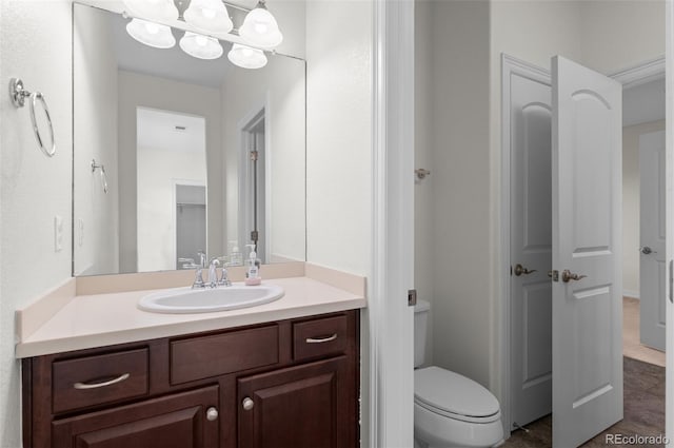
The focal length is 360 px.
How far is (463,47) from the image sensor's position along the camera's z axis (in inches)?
80.0

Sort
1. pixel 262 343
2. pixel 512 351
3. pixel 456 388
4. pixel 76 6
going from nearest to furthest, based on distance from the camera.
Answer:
1. pixel 262 343
2. pixel 76 6
3. pixel 456 388
4. pixel 512 351

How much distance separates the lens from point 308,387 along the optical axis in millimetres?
1217

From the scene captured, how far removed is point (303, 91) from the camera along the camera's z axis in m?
1.84

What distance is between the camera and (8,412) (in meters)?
0.78

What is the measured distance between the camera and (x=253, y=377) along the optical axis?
44.3 inches

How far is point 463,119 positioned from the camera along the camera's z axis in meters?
2.04

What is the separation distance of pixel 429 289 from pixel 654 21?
1930mm

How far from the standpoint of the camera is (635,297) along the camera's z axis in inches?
207

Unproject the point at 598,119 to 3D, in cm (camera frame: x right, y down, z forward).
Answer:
(140, -56, 192)

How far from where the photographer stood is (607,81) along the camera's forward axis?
1990 millimetres

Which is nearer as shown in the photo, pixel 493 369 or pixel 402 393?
pixel 402 393

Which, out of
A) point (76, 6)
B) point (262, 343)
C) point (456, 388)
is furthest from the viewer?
point (456, 388)

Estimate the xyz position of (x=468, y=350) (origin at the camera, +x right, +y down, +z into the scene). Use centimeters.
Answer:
(74, 71, 203)

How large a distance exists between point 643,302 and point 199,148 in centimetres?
417

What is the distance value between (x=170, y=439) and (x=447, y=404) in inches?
42.1

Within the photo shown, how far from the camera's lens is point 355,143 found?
1387 millimetres

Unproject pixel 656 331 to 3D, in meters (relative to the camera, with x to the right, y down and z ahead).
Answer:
(2.93, 0.99, 3.31)

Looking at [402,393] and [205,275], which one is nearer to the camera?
[402,393]

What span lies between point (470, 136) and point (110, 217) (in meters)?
1.83

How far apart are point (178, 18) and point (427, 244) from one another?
173 centimetres

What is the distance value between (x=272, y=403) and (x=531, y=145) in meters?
1.93

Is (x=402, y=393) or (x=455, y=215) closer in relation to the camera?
(x=402, y=393)
